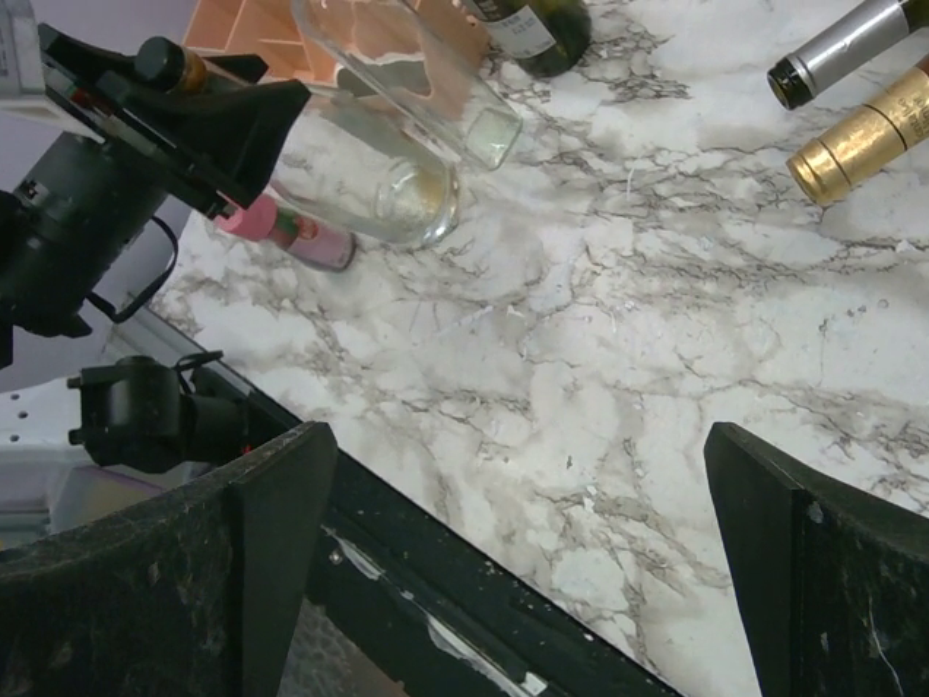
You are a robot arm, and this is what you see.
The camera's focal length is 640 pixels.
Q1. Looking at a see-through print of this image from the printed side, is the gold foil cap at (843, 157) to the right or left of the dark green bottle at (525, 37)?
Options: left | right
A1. right

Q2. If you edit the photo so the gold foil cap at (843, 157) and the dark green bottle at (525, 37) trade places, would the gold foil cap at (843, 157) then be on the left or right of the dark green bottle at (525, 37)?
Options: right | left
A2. left

